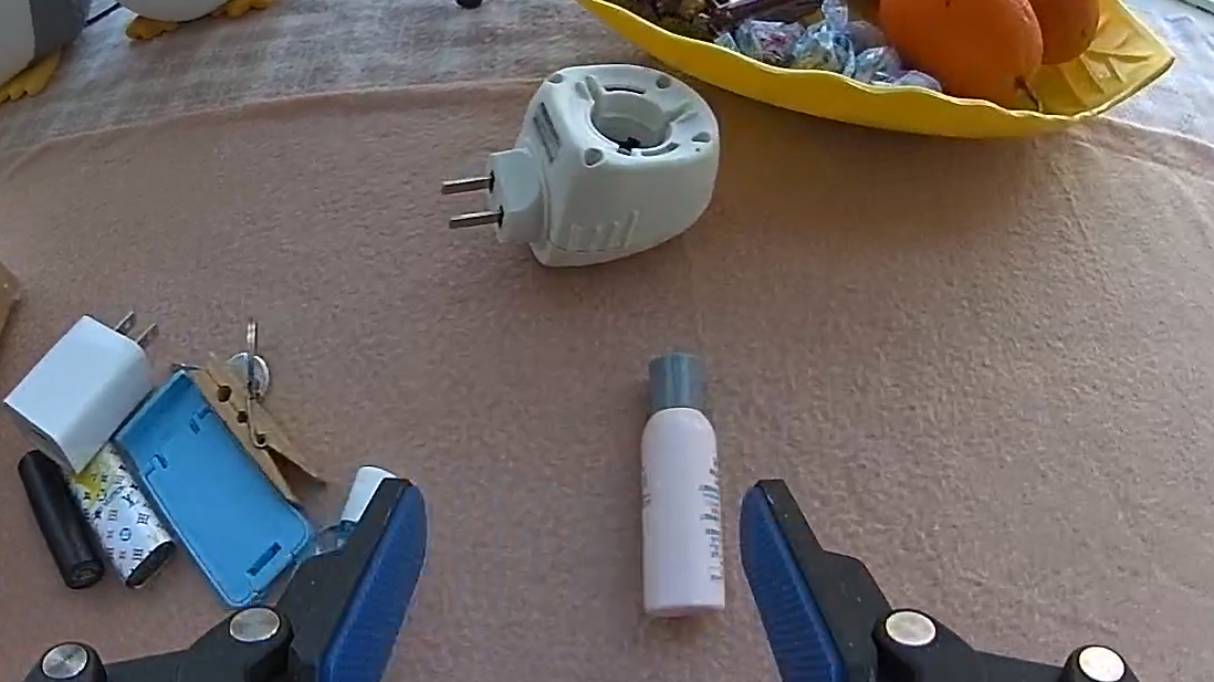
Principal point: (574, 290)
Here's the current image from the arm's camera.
Give the 3D coordinates of the white bottle relative to the camera origin, in mm, with the axis convention x right, y up, z backward.

(25, -46, -166)

With axes x right, y up, z backward, give the vector in mm that goes from the camera to the white charger.

(-160, -25, -173)

